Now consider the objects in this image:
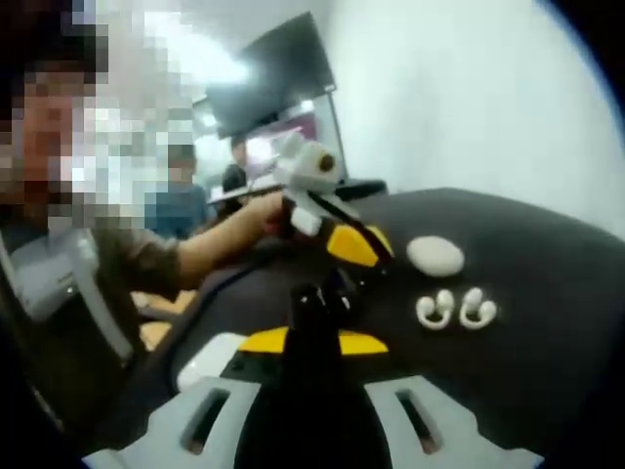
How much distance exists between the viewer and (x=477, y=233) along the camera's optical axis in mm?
232

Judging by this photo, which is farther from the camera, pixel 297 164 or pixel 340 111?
pixel 340 111

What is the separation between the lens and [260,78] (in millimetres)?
611

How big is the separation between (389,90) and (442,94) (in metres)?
0.413

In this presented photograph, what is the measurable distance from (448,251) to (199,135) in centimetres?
285.3

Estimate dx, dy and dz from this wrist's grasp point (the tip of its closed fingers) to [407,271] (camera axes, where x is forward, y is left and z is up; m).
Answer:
(0.064, -0.083, 0.019)

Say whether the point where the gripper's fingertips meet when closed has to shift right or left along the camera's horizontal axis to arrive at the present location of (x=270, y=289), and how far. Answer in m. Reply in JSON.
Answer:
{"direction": "left", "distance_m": 0.057}

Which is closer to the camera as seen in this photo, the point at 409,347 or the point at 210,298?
the point at 409,347

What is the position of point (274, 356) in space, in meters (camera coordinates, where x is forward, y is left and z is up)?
(0.076, 0.017, -0.051)

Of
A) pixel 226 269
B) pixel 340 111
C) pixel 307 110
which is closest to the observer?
pixel 226 269

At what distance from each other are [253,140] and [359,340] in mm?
919

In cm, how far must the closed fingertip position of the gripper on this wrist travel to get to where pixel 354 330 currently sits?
2.1

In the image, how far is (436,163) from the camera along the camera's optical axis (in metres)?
0.709

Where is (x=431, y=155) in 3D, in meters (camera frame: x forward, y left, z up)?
(0.725, -0.495, 0.336)

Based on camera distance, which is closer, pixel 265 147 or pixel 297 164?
pixel 297 164

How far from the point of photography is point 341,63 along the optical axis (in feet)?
3.984

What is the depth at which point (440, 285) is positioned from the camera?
0.153 meters

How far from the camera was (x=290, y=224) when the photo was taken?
0.277 metres

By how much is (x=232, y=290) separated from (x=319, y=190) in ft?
0.540

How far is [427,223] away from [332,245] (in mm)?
222

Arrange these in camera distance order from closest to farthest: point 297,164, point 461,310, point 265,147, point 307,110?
point 461,310, point 297,164, point 307,110, point 265,147

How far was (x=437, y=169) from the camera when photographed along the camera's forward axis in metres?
0.717

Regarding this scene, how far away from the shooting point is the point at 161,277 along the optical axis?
27.9cm

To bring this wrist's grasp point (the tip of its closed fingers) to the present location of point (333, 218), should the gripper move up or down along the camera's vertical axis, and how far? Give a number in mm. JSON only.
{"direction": "up", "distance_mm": 73}

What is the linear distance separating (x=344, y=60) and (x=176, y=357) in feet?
5.890

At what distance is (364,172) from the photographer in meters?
1.588

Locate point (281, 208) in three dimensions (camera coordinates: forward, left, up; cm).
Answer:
(26.4, 4.1, 3.5)
